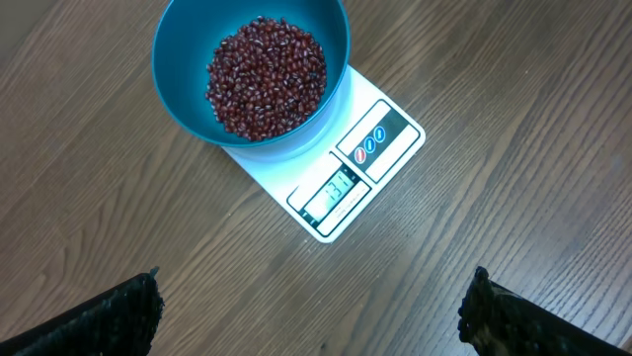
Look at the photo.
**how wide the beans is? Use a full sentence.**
The beans are roughly 12.4 cm across.

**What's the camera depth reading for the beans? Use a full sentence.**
The distance from the camera to the beans is 30.6 cm.

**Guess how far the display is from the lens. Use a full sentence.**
The distance from the camera to the display comes out to 32.1 cm.

